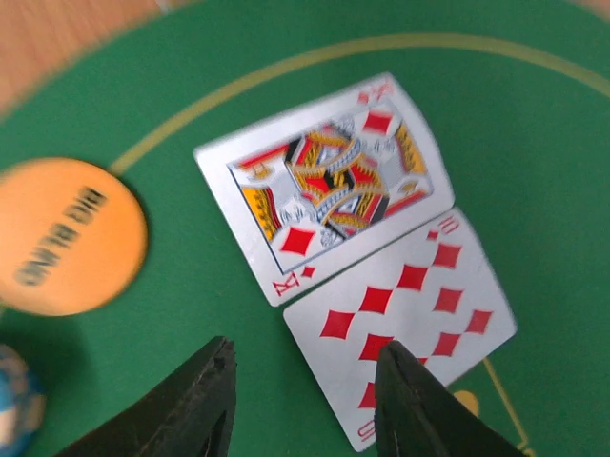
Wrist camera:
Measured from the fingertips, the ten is 2.5in away.
